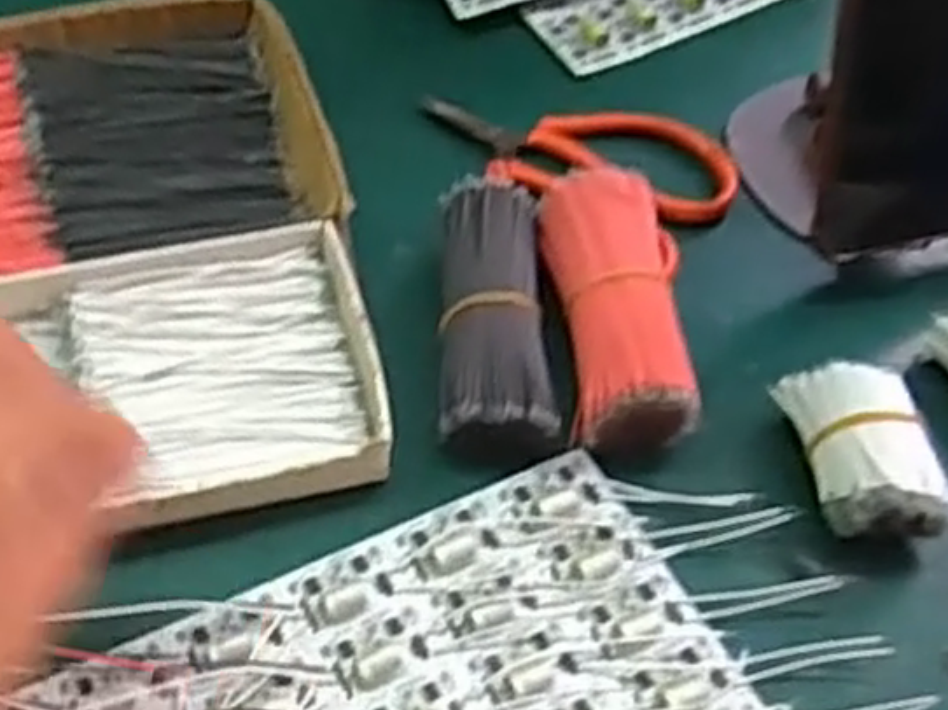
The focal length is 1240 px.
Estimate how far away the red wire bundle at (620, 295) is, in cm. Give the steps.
Endpoints: (591, 168), (647, 455)
Actual size: about 9.0 cm
Apparent size = sqrt((647 - 591)^2 + (455 - 168)^2) = 292 px
Depth = focal length * actual size / apparent size = 1240 * 9.0 / 292 = 38.2 cm
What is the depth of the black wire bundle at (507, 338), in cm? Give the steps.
Endpoints: (495, 179), (499, 464)
Actual size: about 8.9 cm
Apparent size = sqrt((499 - 495)^2 + (464 - 179)^2) = 285 px
Depth = focal length * actual size / apparent size = 1240 * 8.9 / 285 = 38.7 cm
